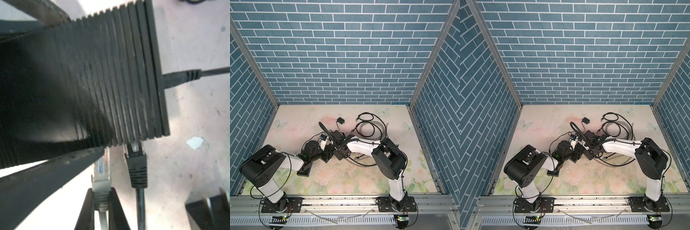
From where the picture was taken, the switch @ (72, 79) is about 6.6 centimeters away.
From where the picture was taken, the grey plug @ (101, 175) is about 8.5 centimeters away.
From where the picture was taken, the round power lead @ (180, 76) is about 8.3 centimeters away.
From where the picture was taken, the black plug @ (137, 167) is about 8.4 centimeters away.
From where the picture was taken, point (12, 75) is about 6.4 centimeters away.
